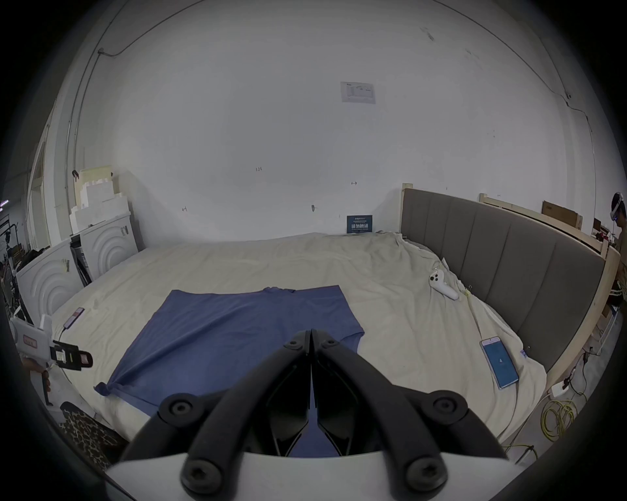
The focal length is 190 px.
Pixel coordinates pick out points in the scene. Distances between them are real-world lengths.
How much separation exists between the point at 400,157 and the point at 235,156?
1.092 meters

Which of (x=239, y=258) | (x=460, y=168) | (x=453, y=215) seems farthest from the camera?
(x=460, y=168)

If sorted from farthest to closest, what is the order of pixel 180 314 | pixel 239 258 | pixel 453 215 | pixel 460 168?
1. pixel 460 168
2. pixel 239 258
3. pixel 453 215
4. pixel 180 314

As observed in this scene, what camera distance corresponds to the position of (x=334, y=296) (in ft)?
1.807

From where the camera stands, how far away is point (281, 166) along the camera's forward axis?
1083mm

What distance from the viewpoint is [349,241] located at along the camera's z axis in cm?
103.2

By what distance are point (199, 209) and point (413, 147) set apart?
1571 millimetres

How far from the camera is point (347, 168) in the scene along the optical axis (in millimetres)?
1091

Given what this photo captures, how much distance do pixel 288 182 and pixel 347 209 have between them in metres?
0.422

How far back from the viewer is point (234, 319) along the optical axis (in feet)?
1.560

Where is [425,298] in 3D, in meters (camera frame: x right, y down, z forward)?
(0.345, 0.147, 0.499)

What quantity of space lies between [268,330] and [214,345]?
0.488 feet

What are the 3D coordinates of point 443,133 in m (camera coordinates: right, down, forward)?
(0.944, -0.857, 0.957)

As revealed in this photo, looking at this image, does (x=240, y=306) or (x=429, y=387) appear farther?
(x=240, y=306)

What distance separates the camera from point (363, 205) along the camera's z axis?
1.178 meters

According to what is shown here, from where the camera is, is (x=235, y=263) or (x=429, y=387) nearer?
(x=429, y=387)

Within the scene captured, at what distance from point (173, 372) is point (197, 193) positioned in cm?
120.4

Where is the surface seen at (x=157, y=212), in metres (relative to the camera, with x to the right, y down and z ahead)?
(-1.306, -0.321, 1.167)

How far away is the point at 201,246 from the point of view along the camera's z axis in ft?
3.630

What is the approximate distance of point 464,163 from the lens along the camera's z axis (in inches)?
40.34

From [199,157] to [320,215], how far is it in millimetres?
958

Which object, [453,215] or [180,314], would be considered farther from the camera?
[453,215]

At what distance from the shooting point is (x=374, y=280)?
0.618 metres
